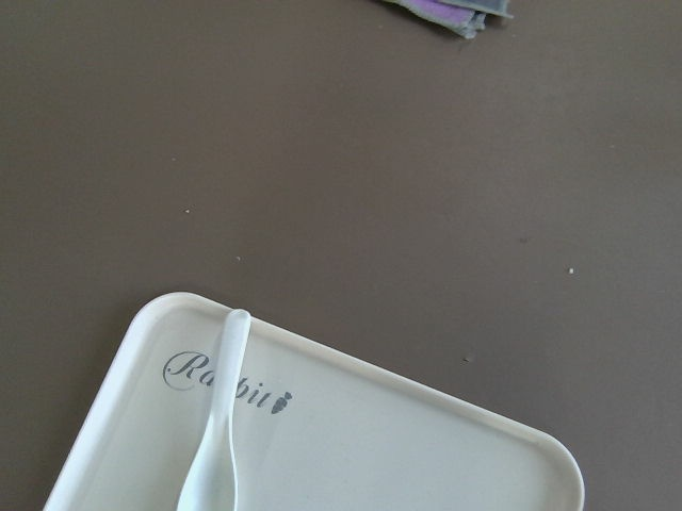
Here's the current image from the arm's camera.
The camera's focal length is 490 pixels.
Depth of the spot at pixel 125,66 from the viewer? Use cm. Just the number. 38.9
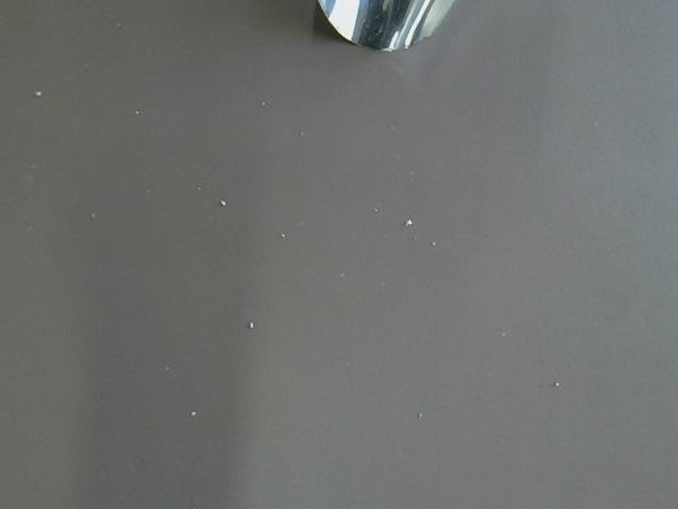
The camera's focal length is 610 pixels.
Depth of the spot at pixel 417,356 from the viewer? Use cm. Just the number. 33.8
